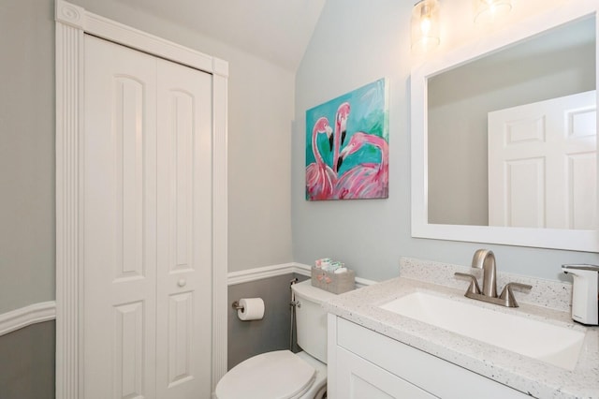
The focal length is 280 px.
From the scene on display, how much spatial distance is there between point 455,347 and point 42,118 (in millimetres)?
1610

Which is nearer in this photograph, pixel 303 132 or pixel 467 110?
pixel 467 110

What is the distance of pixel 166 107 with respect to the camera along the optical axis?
1407mm

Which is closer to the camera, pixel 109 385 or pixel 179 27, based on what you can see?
pixel 109 385

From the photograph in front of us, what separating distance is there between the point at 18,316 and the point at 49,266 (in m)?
0.19

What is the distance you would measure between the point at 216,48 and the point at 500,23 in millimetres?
1364

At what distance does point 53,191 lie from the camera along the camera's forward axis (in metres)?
1.14

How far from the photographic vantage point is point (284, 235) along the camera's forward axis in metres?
1.92

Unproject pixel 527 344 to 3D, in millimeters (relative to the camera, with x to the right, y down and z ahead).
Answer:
(662, 420, 809)

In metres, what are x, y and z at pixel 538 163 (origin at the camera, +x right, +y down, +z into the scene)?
(0.81, -0.12, 0.94)

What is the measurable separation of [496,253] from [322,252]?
0.92 meters

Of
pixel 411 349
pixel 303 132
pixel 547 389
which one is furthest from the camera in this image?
pixel 303 132

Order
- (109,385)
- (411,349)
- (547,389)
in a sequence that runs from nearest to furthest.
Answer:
(547,389), (411,349), (109,385)

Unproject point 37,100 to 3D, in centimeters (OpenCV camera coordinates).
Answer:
(-103, -39, 110)

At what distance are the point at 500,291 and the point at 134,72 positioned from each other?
1790 millimetres

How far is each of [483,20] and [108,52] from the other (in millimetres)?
1552

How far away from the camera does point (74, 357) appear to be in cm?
116

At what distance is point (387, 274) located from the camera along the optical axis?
53.2 inches

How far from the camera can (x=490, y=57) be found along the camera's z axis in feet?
3.46

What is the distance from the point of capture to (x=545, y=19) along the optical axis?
91 cm

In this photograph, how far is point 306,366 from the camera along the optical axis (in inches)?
50.1

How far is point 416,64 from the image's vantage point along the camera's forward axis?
125cm

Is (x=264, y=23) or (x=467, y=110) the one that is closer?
(x=467, y=110)
